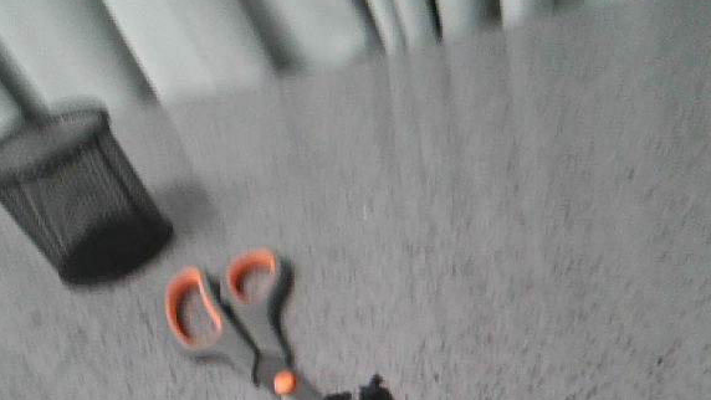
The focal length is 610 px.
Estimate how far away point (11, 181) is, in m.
0.362
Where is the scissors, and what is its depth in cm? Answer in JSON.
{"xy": [236, 319], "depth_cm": 33.6}
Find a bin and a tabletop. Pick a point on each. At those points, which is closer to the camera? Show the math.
Bin: pixel (71, 195), depth ≈ 37.7 cm
Tabletop: pixel (553, 259), depth ≈ 31.4 cm
Compare the depths: 31.4 < 37.7
Closer: tabletop
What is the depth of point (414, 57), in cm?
55.2
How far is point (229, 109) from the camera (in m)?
0.577
